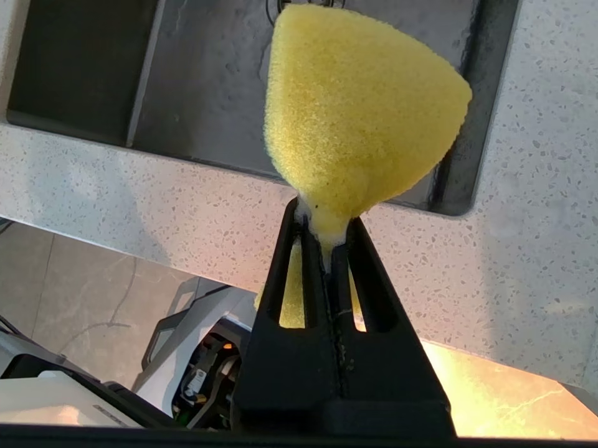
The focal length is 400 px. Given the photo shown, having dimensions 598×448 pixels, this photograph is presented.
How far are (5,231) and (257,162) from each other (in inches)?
58.79

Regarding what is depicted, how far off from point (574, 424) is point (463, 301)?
109.8cm

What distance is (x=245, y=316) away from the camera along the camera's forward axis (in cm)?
103.3

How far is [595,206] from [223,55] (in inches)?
19.96

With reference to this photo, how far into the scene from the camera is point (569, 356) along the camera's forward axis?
12.00 inches

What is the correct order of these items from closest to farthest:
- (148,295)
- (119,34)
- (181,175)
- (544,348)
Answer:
(544,348)
(181,175)
(119,34)
(148,295)

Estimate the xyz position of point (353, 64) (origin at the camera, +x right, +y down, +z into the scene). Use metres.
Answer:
(0.014, -0.041, 0.104)

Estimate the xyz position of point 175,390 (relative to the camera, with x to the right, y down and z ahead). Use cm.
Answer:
(-33.5, 44.8, 105.9)

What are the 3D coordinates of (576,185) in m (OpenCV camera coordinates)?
(0.206, -0.029, 0.306)

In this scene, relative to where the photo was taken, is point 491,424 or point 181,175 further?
point 491,424

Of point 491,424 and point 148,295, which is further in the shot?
point 148,295

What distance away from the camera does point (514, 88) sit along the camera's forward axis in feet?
1.04

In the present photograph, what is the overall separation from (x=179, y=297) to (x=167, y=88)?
902 millimetres

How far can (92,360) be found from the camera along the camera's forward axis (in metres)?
1.43

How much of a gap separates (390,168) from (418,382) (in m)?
0.06

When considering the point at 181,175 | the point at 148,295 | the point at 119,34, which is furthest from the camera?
the point at 148,295

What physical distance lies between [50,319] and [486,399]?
1.52 metres

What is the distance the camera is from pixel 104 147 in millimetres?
401

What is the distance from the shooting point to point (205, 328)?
106.3cm

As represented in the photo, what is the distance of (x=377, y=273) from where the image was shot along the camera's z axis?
98 millimetres

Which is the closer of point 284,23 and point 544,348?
point 284,23

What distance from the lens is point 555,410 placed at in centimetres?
111.4

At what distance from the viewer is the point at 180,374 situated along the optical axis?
41.73 inches
